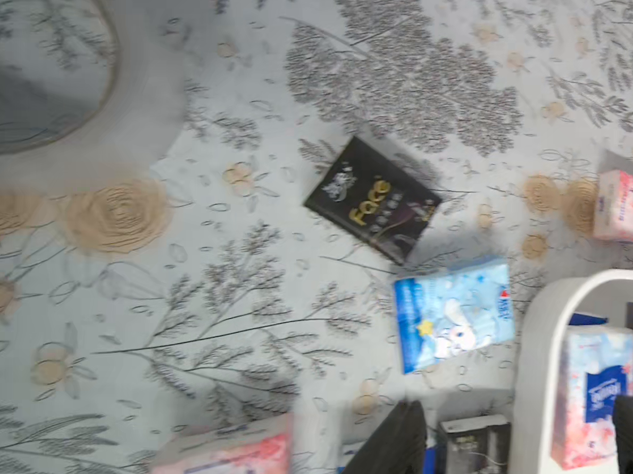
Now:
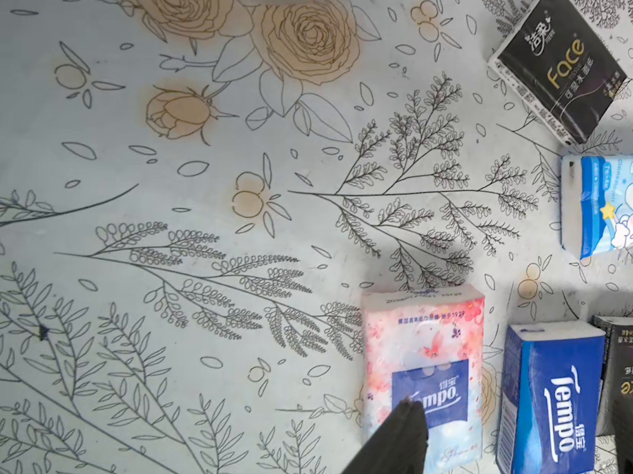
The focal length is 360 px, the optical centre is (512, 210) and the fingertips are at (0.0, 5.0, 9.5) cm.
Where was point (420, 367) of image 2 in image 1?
out of view
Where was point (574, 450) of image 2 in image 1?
out of view
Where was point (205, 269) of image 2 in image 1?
[1, 440]
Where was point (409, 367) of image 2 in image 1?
out of view
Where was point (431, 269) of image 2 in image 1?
[252, 402]
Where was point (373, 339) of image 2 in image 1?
out of view
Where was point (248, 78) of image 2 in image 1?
[52, 260]
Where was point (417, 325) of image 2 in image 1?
[205, 472]
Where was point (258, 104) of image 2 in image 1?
[62, 280]
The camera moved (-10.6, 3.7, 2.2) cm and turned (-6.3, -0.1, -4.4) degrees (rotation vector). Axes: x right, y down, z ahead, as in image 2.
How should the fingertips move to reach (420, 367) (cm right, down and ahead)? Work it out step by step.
Match in image 1: out of view, so can't triangulate
Depth by eye ≈ 15.2 cm
Right of the camera ≈ -3.9 cm
Down from the camera ≈ 6.2 cm
From the fingertips = (right, down, depth) − fingertips = (-3.9, 6.2, 15.2) − (0.0, 5.0, 9.5) = (-3.9, 1.2, 5.7) cm
Would closing now pinch that exact spot? no
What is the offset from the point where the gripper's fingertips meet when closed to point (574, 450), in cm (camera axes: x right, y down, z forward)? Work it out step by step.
Match in image 1: out of view, so can't triangulate
Depth by eye ≈ 19.1 cm
Right of the camera ≈ 3.3 cm
Down from the camera ≈ 12.0 cm
From the fingertips = (right, down, depth) − fingertips = (3.3, 12.0, 19.1) − (0.0, 5.0, 9.5) = (3.3, 7.0, 9.6) cm
Would closing now pinch that exact spot? no
